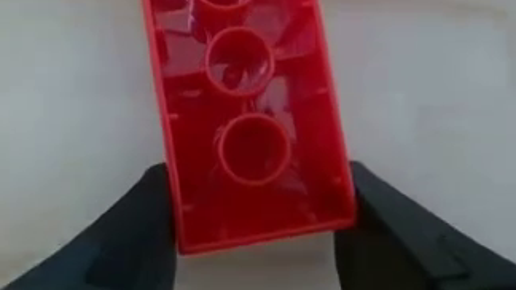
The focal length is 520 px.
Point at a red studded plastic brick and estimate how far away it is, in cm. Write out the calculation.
Position in the image: (257, 155)
Opposite edges: (155, 79), (327, 53)
Apparent span = sqrt((327 - 155)^2 + (79 - 53)^2) = 174 px
Real span: about 3.0 cm
Depth = focal length * real span / apparent span = 520 * 3.0 / 174 = 9.0 cm
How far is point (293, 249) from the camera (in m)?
0.114
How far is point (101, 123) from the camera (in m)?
0.118
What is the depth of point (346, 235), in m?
0.088
